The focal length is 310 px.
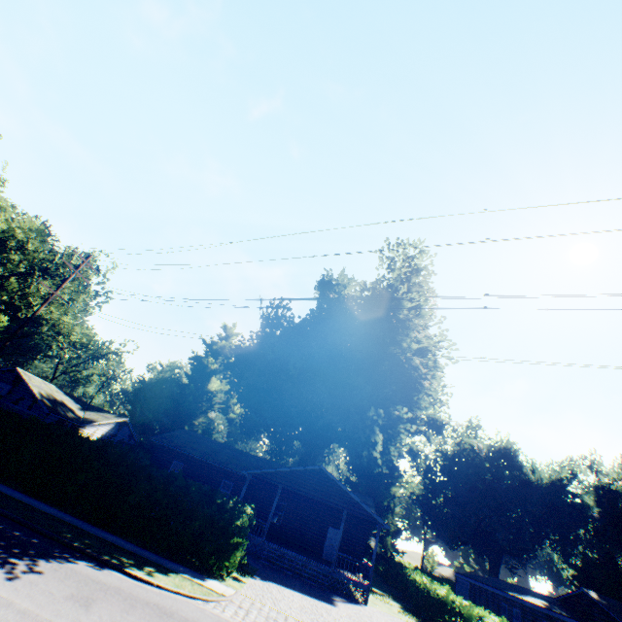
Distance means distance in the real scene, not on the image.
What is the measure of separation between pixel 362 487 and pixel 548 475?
30.0 metres

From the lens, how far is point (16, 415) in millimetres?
16906

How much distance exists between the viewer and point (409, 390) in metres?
39.7

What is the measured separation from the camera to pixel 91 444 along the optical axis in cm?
1588

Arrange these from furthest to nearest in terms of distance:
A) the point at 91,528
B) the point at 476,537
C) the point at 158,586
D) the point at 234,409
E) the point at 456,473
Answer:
the point at 234,409
the point at 456,473
the point at 476,537
the point at 91,528
the point at 158,586

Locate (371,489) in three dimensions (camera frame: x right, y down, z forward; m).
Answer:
(6.62, 19.44, 33.91)

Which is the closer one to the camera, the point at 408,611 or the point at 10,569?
the point at 10,569

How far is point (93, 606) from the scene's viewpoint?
25.0ft

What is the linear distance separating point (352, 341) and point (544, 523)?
41673mm

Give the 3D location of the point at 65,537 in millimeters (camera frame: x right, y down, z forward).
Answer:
(-8680, 8027, 11000)

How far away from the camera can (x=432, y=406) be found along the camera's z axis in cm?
4247

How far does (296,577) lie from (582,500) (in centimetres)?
3890

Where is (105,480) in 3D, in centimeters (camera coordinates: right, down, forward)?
(-1002, 827, 1516)

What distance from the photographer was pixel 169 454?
94.8 ft

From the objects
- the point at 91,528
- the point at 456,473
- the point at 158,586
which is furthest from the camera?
the point at 456,473

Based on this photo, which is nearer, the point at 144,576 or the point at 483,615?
the point at 144,576

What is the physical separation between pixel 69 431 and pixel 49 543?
24.6 feet

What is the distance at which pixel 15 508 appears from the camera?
11.9 metres

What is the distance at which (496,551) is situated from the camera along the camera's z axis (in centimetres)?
4597

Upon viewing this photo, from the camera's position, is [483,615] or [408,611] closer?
[483,615]

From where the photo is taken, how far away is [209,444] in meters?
32.0

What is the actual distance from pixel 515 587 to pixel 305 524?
24485 mm

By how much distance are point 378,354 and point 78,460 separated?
22402 millimetres
